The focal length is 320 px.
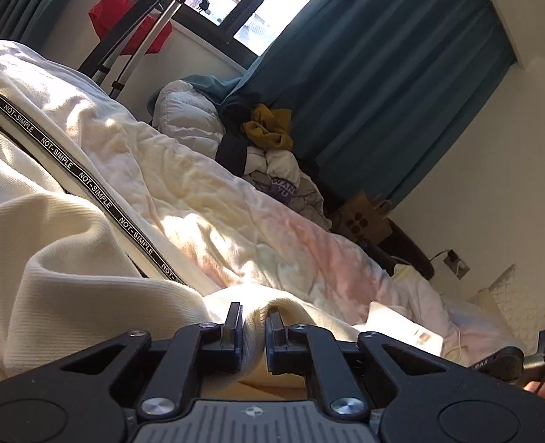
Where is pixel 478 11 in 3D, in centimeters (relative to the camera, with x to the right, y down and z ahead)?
(140.2, -142.1, 150.3)

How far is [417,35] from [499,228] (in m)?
1.209

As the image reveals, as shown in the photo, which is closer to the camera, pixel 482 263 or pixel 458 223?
pixel 482 263

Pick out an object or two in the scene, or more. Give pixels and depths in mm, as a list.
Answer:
- rumpled pastel duvet [295, 245]: 581 mm
- tripod [143, 46]: 1048 mm

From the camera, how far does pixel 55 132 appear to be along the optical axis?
263 millimetres

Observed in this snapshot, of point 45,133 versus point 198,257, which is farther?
point 198,257

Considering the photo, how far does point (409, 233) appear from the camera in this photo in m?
2.039

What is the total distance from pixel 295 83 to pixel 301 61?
0.116 metres

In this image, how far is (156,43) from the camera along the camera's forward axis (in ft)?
4.030

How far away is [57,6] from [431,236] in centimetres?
242.5

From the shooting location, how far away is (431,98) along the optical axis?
70.14 inches

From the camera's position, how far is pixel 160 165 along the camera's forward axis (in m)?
0.459

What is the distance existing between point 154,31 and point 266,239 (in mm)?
1001

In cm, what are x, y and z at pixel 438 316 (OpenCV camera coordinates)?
(50.3, 27.8, 85.4)

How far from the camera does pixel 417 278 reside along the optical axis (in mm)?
1017

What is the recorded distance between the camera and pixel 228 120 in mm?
1235

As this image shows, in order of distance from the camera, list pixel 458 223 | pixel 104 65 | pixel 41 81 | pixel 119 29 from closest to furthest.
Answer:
pixel 41 81
pixel 119 29
pixel 104 65
pixel 458 223

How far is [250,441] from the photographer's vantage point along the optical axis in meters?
0.048
